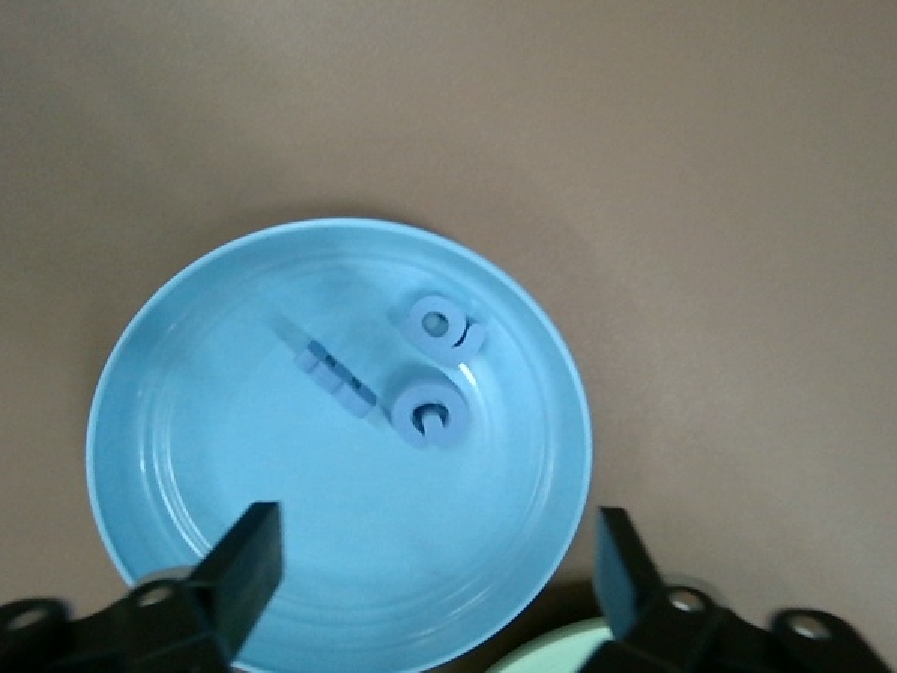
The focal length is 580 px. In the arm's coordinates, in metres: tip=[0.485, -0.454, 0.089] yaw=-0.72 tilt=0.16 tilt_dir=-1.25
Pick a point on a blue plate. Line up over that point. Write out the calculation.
Blue plate: pixel (218, 404)
Where the gripper would land: (425, 434)
Offset right in the picture ~ -0.084 m
Offset up in the picture ~ 0.015 m
Picture right, in the arm's axes = (cos(yaw), sin(yaw)) = (cos(-0.72), sin(-0.72)) = (0.752, -0.659)
Picture up, in the arm's axes = (-sin(yaw), cos(yaw)) = (0.659, 0.752)
Move = offset right * picture right + offset up * picture up = -0.084 * (0.752, -0.659) + 0.015 * (0.659, 0.752) = (-0.053, 0.067) m
Target = tip + move = (0.485, -0.454) + (-0.053, 0.067) = (0.432, -0.387) m
Distance to move = sqrt((-0.053)**2 + 0.067**2) = 0.085 m
Lined up before the move (within 0.02 m)? 0.085 >= 0.02, so no
